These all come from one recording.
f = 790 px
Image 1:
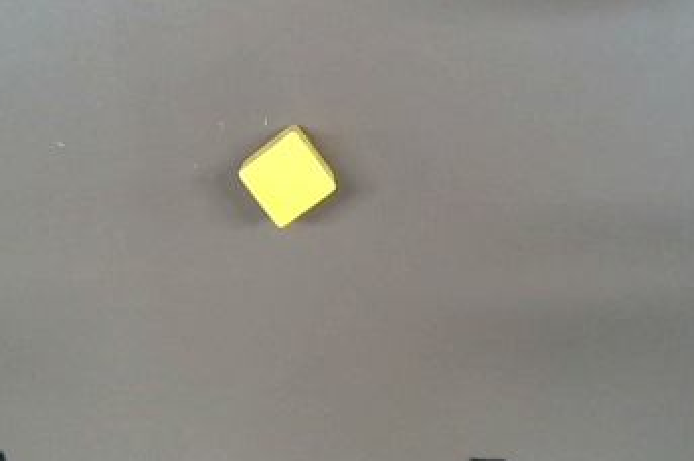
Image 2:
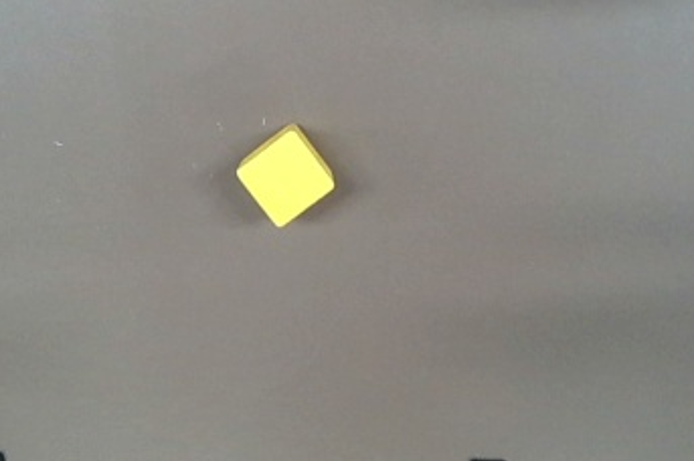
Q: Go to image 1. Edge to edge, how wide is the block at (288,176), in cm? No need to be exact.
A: I'd say 5 centimeters.
